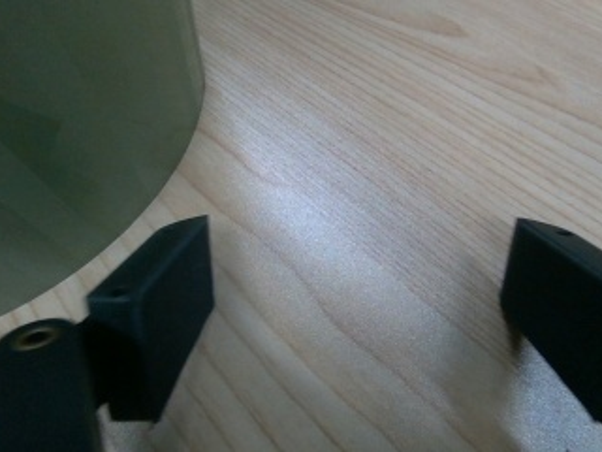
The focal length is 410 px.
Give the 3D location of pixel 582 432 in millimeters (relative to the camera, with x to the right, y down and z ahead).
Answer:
(62, 45, 86)

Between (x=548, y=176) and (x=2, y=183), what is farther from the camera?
(x=548, y=176)

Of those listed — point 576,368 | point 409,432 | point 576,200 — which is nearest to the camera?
point 576,368

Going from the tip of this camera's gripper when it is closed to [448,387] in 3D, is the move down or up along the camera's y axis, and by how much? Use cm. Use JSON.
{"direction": "down", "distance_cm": 3.1}

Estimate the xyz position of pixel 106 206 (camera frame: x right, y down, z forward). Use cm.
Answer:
(-4.9, -0.5, 10.6)

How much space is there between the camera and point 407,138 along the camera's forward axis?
0.13 metres

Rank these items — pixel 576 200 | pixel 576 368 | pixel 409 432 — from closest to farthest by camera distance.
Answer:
pixel 576 368, pixel 409 432, pixel 576 200

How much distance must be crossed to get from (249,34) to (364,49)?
1.71 inches

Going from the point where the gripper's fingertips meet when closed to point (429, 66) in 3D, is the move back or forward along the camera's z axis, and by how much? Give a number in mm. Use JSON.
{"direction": "forward", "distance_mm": 30}

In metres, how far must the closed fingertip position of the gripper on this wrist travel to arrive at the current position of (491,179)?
0.05

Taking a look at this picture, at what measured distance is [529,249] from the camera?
8.0cm

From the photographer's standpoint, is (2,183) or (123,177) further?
(123,177)

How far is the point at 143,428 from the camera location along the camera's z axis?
91 millimetres

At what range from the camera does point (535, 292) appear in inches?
3.07

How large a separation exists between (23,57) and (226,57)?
8.5 cm

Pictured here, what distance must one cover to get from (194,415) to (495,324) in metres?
0.07

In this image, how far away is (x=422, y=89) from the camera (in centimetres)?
13.7

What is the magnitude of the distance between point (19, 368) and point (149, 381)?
0.059 feet

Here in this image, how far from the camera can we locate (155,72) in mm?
103

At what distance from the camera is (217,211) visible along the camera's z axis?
4.63 inches

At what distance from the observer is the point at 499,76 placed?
5.44 inches

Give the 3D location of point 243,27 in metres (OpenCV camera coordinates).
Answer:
(-0.022, -0.076, 0.156)

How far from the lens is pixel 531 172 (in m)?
0.12

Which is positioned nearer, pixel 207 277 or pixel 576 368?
pixel 576 368

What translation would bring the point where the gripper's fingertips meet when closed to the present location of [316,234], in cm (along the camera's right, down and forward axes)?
(-0.9, -0.4, 0.1)

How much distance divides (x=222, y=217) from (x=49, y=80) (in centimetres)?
5.2

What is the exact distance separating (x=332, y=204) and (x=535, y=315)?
59 mm
